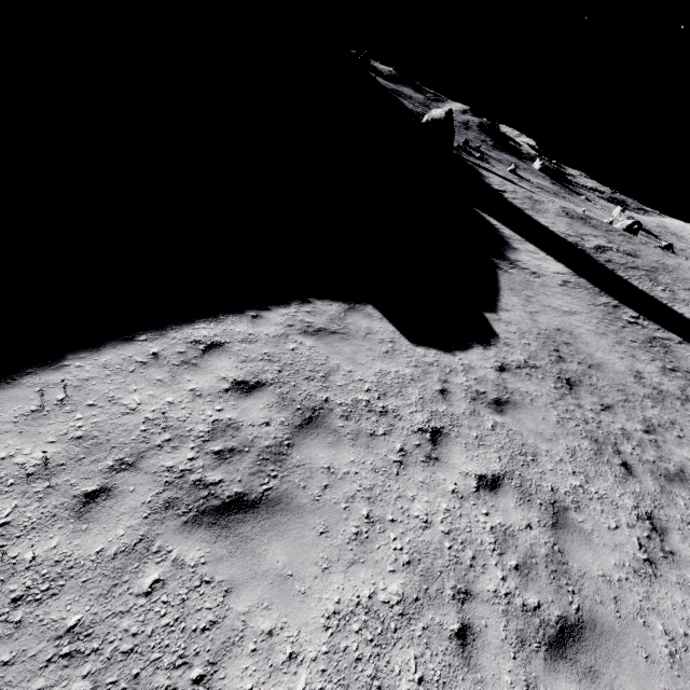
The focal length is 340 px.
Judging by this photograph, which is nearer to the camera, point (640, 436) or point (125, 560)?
point (125, 560)

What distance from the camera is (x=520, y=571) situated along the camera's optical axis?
443 centimetres

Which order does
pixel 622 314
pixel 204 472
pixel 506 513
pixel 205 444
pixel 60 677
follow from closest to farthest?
pixel 60 677, pixel 204 472, pixel 205 444, pixel 506 513, pixel 622 314

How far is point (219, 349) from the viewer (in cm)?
590

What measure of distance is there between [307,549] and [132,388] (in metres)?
3.17

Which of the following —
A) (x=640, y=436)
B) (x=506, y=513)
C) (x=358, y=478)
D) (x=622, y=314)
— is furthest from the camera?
(x=622, y=314)

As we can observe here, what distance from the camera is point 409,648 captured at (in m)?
3.39

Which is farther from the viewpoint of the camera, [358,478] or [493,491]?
[493,491]

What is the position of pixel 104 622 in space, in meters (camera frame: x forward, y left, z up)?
(2.89, 2.02, -2.32)

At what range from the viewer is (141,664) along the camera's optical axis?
2.77 metres

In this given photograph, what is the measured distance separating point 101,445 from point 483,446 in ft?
18.8

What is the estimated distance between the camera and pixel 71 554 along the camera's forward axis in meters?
3.16

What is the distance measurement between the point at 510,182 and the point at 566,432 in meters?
34.2

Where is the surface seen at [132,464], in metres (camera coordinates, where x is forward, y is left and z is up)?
(3.96, 2.44, -1.37)

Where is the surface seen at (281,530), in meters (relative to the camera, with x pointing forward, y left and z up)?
(3.91, 0.71, -2.11)

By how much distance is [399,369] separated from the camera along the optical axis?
721 centimetres

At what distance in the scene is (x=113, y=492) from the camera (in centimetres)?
367

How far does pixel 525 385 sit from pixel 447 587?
19.3 feet

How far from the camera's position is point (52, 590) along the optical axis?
2938 millimetres

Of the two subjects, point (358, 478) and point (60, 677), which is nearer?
point (60, 677)

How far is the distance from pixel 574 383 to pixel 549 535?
5.84m

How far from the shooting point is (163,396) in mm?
4820

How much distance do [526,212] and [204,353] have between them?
91.6 ft
